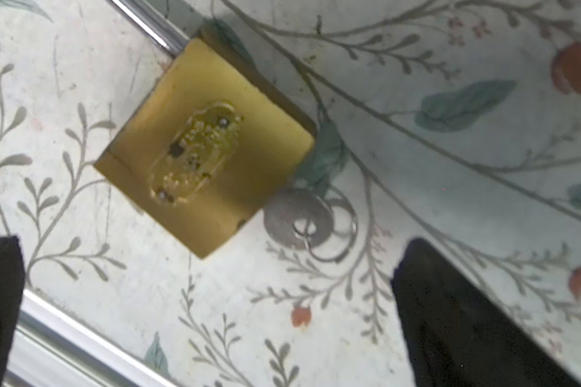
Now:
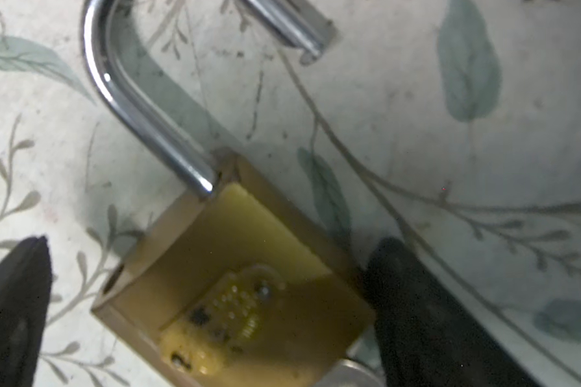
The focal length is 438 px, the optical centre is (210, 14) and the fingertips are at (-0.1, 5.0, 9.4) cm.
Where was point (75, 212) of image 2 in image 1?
[54, 117]
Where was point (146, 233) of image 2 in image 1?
[110, 119]
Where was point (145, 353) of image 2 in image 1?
[135, 197]
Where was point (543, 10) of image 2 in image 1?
out of view
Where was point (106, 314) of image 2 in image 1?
[104, 163]
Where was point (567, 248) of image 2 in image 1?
[420, 49]
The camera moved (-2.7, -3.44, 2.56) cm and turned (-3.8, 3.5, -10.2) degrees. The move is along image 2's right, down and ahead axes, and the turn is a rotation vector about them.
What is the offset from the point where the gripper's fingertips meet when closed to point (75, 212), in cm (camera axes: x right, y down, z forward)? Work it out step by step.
Same point in image 1: (54, 117)
Lens distortion: small
Corrected for the turn = (54, 117) rotated by (3.8, -3.5, 10.2) degrees = (12, 57)
Parallax in y = 57 - 212 = -155 px
Pixels from centre = 57 - 14 = 43 px
Depth = (focal length * move down - pixels from centre * move ahead) / parallax = (438 * (-3.44) - 43 * 2.56) / (-155) = (-1506.72 - 110.08) / (-155) = -1616.8 / (-155) = 10.4 cm
Right of the camera ≈ -3.2 cm
Down from the camera ≈ 4.4 cm
Offset = (right, down, depth) - fingertips = (-3.2, 4.4, 10.4) - (-0.1, 5.0, 9.4) = (-3.1, -0.6, 1.0) cm
Is that point where the fingertips would close? maybe
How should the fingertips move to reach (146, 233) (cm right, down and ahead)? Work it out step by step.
Same point in image 1: (110, 119)
Lens distortion: small
Corrected for the turn = (110, 119) rotated by (3.8, -3.5, 10.2) degrees = (68, 69)
Parallax in y = 69 - 233 = -164 px
Pixels from centre = 69 - 14 = 55 px
Depth = (focal length * move down - pixels from centre * move ahead) / parallax = (438 * (-3.44) - 55 * 2.56) / (-164) = (-1506.72 - 140.8) / (-164) = -1647.52 / (-164) = 10.0 cm
Right of the camera ≈ -1.5 cm
Down from the camera ≈ 4.7 cm
Offset = (right, down, depth) - fingertips = (-1.5, 4.7, 10.0) - (-0.1, 5.0, 9.4) = (-1.4, -0.3, 0.6) cm
Is that point where the fingertips would close? maybe
